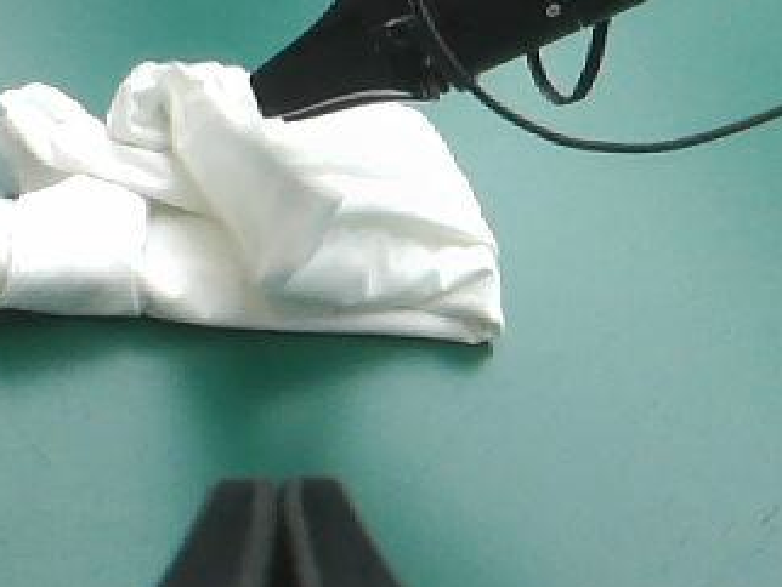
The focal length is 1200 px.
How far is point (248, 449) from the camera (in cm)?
55.1
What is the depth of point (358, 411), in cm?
58.1
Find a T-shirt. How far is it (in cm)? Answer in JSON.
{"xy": [309, 226], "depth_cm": 57.4}
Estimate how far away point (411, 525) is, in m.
0.538
